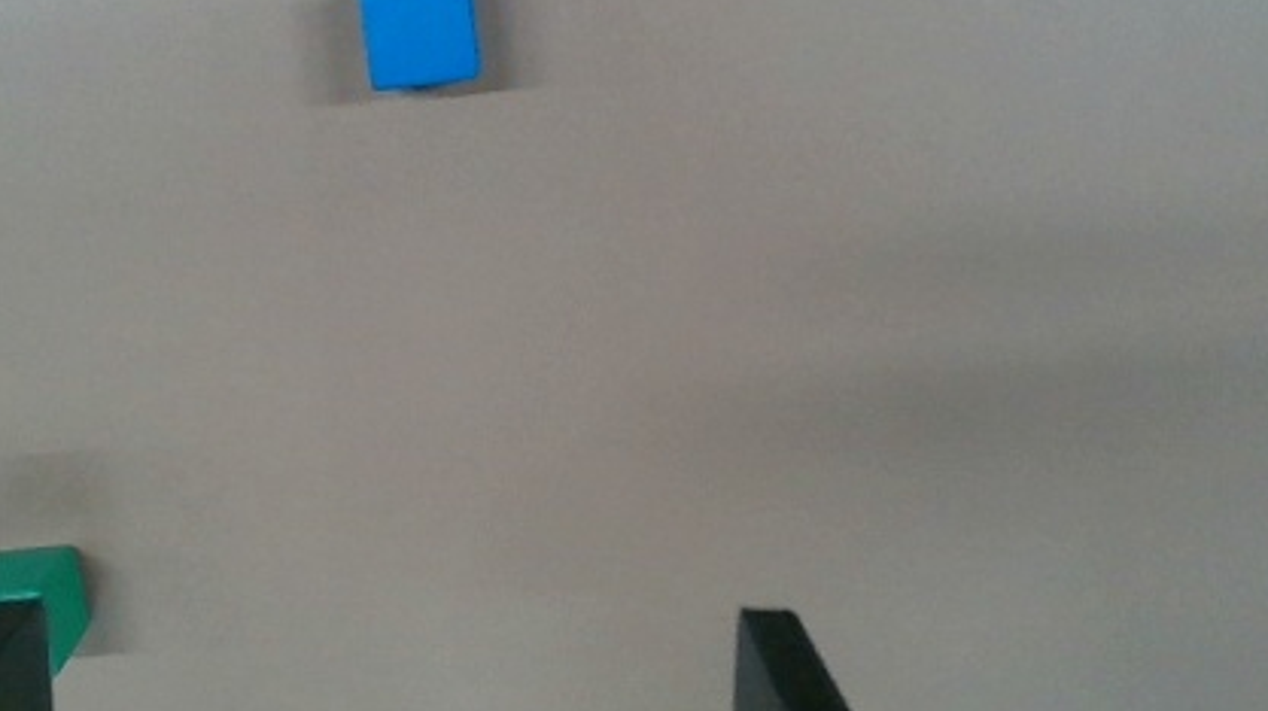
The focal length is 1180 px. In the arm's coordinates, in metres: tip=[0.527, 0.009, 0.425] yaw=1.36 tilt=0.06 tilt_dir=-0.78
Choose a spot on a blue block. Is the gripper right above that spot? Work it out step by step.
Blue block: pixel (418, 16)
Going straight down, the gripper lands at: (478, 190)
Gap right in the picture: about -0.024 m
Gap up in the picture: about 0.086 m
Picture right, in the arm's axes = (cos(yaw), sin(yaw)) = (cos(1.36), sin(1.36)) = (0.209, 0.978)
Picture up, in the arm's axes = (-sin(yaw), cos(yaw)) = (-0.978, 0.209)
Move = gap right * picture right + gap up * picture up = -0.024 * (0.209, 0.978) + 0.086 * (-0.978, 0.209) = (-0.089, -0.005) m
New position = tip + move = (0.527, 0.009) + (-0.089, -0.005) = (0.438, 0.004) m
Distance to move = sqrt((-0.089)^2 + (-0.005)^2) = 0.089 m
Lined up (within 0.02 m)? 0.089 >= 0.02, so no
